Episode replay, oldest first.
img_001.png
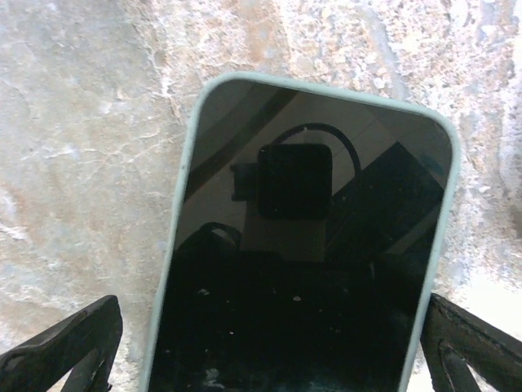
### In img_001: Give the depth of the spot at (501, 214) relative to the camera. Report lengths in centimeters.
9.4 centimeters

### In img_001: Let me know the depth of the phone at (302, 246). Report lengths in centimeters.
9.3 centimeters

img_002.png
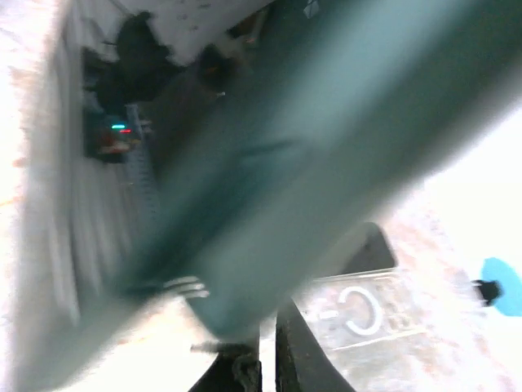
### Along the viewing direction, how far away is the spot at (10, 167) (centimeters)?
29.2 centimeters

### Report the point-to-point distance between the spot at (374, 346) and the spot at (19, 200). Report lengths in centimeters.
38.4 centimeters

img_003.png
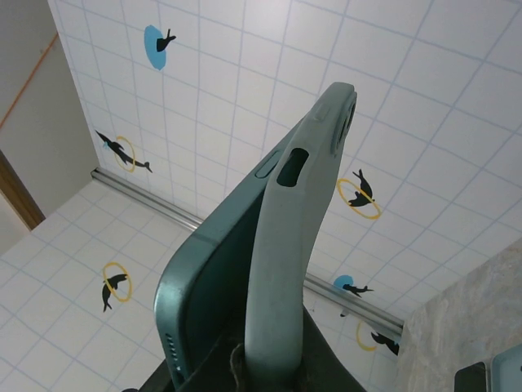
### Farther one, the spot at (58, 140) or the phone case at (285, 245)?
the spot at (58, 140)

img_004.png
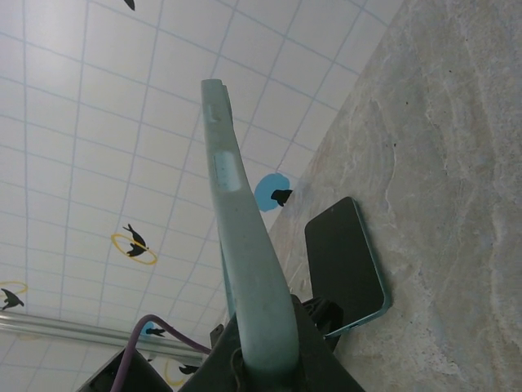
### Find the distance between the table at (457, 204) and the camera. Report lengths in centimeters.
23.0 centimeters

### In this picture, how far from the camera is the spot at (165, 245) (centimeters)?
66.4 centimeters

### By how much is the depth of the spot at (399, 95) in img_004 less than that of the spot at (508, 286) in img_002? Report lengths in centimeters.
12.7 centimeters

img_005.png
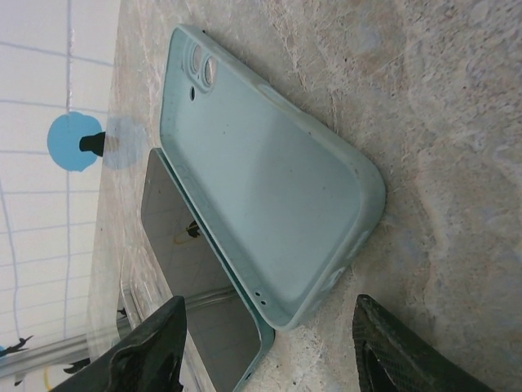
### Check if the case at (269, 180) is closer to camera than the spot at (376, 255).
no

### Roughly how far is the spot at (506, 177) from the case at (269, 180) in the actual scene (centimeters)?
8.1 centimeters

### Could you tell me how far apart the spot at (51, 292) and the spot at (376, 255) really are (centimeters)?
65.9 centimeters

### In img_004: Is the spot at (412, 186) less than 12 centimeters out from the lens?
no

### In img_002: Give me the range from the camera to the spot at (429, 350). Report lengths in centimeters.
38.3 centimeters

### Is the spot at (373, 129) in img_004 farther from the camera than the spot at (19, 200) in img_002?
yes

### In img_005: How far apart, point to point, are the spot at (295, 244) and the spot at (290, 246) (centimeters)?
0.4 centimeters

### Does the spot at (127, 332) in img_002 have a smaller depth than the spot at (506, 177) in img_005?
no

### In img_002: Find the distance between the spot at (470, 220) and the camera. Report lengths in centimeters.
52.8 centimeters

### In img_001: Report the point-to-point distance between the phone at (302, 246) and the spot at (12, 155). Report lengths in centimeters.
9.6 centimeters

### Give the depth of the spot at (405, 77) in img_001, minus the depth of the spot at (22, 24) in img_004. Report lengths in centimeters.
-32.4 centimeters

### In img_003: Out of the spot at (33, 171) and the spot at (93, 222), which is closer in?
the spot at (93, 222)

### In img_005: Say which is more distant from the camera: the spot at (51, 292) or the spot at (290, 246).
the spot at (51, 292)

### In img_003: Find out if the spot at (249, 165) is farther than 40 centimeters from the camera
yes

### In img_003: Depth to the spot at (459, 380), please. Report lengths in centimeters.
44.8 centimeters

